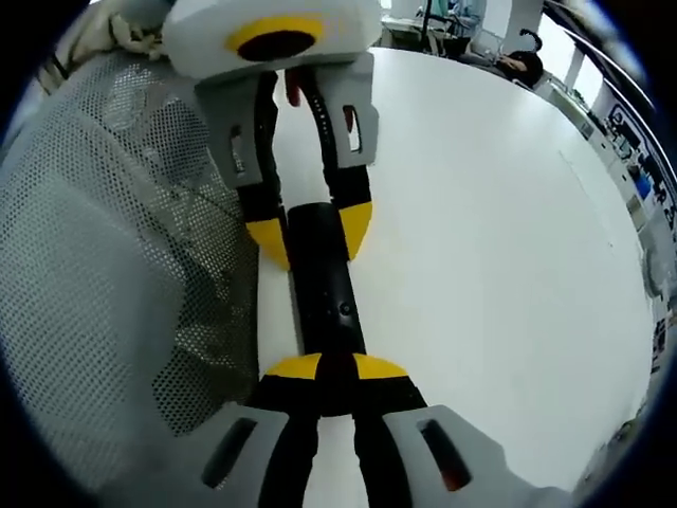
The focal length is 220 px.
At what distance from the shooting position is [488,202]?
0.187 meters

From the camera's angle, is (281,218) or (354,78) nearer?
(354,78)

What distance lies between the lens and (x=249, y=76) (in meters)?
0.074

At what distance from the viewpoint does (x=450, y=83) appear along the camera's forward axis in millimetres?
326

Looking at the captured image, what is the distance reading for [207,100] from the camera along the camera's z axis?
0.253 feet

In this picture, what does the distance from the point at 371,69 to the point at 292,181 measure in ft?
0.434

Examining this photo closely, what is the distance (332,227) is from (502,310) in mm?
158

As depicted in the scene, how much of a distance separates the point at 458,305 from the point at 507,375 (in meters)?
0.079

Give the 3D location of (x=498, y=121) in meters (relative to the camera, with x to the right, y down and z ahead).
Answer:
(0.292, -0.240, 0.267)

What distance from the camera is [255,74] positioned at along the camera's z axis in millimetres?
74

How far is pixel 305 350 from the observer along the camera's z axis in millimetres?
134

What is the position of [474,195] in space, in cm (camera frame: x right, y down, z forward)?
(14.1, -6.0, 19.1)

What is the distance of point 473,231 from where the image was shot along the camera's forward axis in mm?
174

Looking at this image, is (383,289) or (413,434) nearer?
(413,434)

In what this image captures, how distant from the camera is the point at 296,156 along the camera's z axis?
0.214 metres

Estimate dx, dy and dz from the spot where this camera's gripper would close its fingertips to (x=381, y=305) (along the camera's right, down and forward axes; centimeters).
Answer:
(2.0, -2.0, 2.3)

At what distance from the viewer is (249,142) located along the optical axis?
0.324ft

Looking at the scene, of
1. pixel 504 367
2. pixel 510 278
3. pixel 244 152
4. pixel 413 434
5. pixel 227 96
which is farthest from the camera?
pixel 510 278

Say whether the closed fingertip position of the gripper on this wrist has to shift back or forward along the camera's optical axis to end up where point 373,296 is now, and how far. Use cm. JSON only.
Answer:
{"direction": "forward", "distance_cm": 2.6}

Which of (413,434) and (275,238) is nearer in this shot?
(413,434)

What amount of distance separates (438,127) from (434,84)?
7.57 inches

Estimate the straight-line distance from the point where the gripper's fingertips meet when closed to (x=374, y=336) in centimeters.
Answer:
2.1

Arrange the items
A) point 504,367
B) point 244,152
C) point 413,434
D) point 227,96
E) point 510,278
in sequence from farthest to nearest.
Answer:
point 510,278 > point 504,367 > point 244,152 > point 227,96 > point 413,434

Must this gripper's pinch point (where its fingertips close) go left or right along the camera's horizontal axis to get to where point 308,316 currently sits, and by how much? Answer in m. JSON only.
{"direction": "left", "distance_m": 0.030}

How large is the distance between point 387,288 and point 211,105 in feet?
0.525

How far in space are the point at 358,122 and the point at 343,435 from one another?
192mm

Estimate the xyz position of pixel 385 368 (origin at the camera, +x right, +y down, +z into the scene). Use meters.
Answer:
(0.021, 0.050, 0.086)
